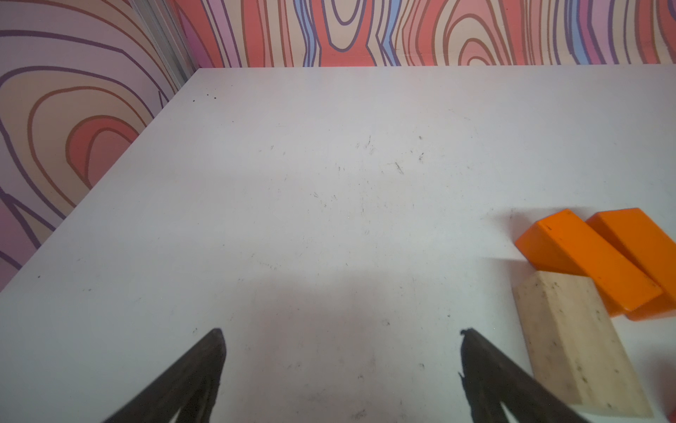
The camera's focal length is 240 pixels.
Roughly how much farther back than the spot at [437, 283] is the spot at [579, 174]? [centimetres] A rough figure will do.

Around 5 centimetres.

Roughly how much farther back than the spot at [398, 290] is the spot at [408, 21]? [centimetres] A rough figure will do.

Around 18 centimetres.

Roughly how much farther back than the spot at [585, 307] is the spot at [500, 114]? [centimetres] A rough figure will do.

Around 15 centimetres.

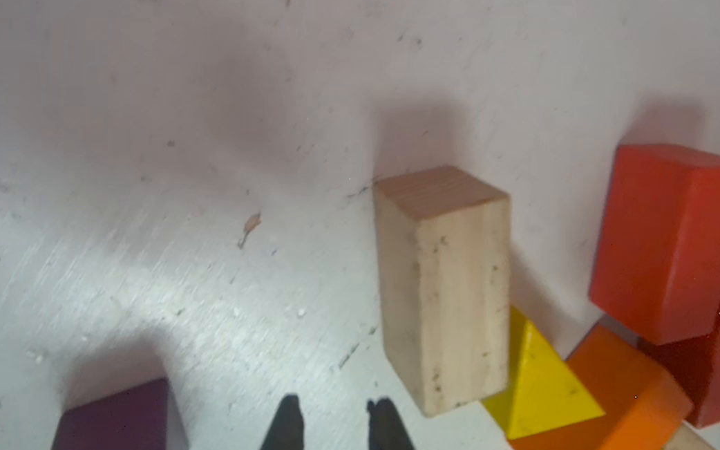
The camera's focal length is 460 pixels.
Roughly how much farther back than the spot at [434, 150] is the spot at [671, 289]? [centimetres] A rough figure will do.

Around 2 centimetres.

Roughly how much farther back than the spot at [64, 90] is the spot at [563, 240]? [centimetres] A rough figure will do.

Around 8 centimetres.

